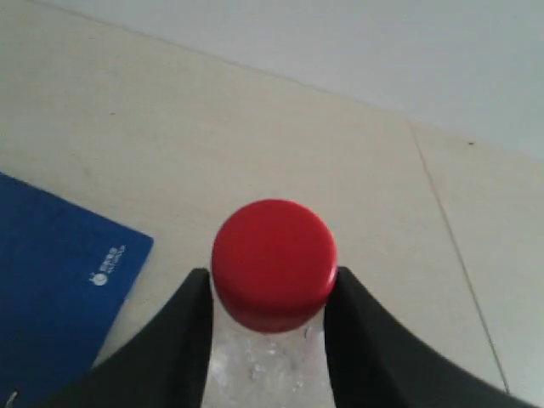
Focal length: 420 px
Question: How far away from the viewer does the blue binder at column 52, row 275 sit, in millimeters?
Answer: 290

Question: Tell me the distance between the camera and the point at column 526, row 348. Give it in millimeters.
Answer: 424

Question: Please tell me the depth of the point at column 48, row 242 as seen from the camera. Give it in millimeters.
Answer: 303

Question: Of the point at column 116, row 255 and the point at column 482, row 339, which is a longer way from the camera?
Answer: point at column 482, row 339

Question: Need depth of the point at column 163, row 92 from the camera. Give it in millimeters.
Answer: 469

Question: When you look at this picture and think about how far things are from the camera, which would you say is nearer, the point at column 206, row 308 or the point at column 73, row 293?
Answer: point at column 206, row 308

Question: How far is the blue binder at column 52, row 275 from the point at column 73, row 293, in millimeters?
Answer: 20

